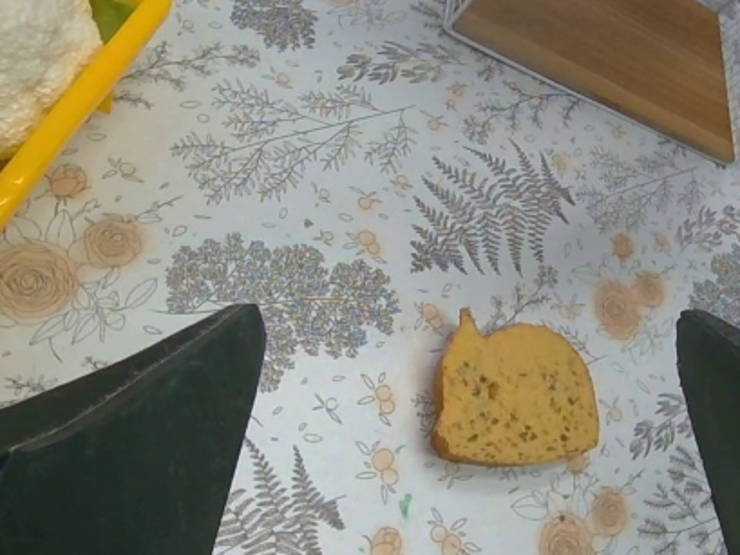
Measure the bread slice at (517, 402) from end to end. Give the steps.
True span ≈ 8.4 cm
Endpoints: (513, 465), (523, 324)
Span in the image = √((523 - 513)² + (465 - 324)²) = 141 px
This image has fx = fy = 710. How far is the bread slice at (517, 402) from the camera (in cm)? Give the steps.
Distance = focal length × true span / span in the image = 710 × 8.4 / 141 = 42.3 cm
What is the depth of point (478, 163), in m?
0.506
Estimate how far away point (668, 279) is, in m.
0.557
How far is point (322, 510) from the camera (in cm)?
36.2
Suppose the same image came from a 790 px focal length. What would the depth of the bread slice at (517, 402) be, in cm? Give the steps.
Distance = focal length × true span / span in the image = 790 × 8.4 / 141 = 47.1 cm
